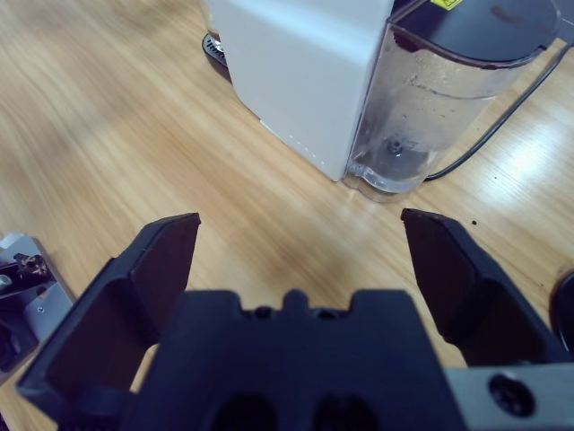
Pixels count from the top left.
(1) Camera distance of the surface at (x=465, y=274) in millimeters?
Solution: 77 millimetres
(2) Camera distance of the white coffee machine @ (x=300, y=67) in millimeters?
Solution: 203 millimetres
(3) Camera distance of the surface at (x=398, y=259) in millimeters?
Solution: 265 millimetres
